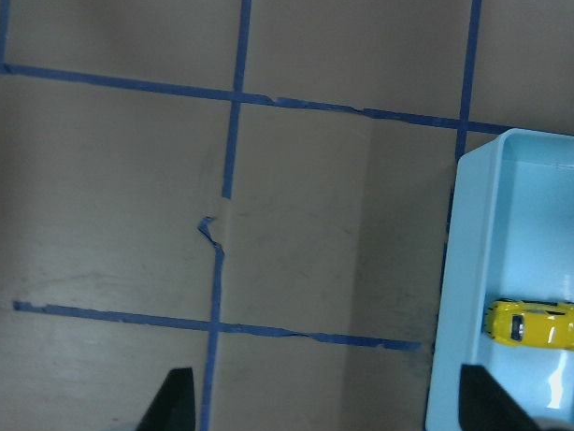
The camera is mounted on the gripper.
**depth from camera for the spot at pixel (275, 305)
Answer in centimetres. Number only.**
45.7

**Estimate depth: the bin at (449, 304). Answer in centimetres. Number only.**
43.1

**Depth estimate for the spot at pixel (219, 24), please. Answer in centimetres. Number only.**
44.2

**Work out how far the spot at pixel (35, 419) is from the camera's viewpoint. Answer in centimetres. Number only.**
46.2

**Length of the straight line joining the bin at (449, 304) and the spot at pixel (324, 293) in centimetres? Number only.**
12.6

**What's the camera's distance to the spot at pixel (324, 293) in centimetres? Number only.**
45.7

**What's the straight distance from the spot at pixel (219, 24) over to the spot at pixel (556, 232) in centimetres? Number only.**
41.5

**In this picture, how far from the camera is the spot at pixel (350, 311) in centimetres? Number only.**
45.8

